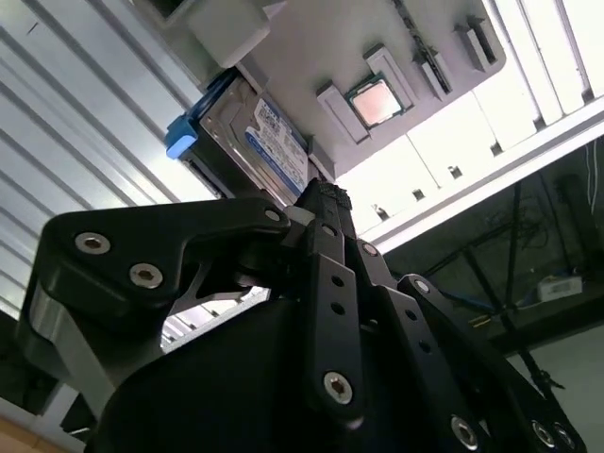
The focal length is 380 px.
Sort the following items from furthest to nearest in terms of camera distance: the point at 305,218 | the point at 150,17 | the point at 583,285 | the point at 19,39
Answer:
the point at 583,285, the point at 19,39, the point at 150,17, the point at 305,218

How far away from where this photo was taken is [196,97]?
0.32 metres

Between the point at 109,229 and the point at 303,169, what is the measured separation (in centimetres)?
20.7

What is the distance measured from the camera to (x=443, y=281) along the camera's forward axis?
144.4 centimetres

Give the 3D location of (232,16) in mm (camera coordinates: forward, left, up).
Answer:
(161, 29, 91)

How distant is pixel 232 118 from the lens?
212mm

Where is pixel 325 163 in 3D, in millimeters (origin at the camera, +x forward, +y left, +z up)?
(319, -21, 52)

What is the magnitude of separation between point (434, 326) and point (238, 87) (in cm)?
20.6

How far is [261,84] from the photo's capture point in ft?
0.94

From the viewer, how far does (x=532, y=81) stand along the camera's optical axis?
0.31 m

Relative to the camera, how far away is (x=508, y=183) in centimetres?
35.7

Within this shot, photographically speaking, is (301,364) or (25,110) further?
(25,110)

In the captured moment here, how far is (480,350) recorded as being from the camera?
9.8 centimetres

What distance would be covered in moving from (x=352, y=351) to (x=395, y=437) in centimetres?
1.7

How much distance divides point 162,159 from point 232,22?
0.22m

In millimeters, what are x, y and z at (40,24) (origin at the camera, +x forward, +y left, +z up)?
(295, 208, 160)

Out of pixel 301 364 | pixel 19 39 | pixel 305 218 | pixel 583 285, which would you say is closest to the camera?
pixel 301 364

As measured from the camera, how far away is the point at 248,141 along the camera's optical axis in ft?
0.70

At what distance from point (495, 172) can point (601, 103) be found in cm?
9.7

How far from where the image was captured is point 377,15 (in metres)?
0.28

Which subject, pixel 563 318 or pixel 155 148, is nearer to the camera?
pixel 155 148

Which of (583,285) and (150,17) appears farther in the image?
(583,285)
